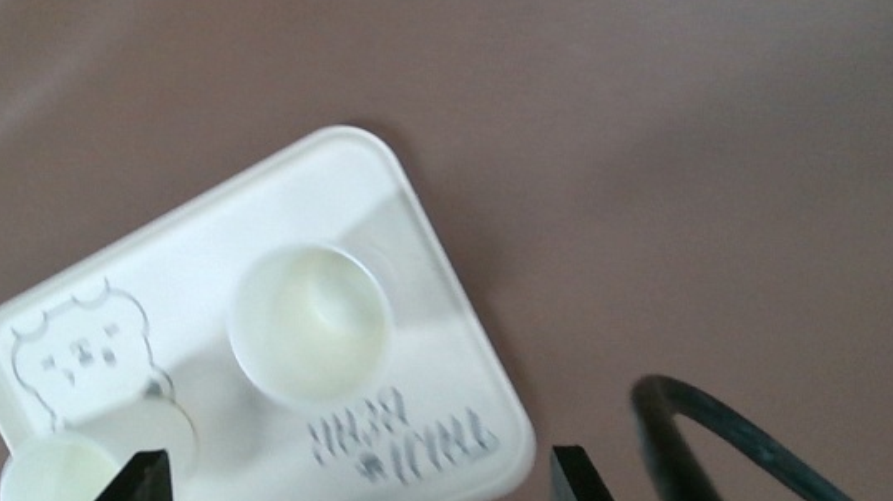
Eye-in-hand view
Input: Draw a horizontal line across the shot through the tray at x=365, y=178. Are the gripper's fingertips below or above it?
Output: below
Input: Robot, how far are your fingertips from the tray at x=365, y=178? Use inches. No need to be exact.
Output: ~8 in
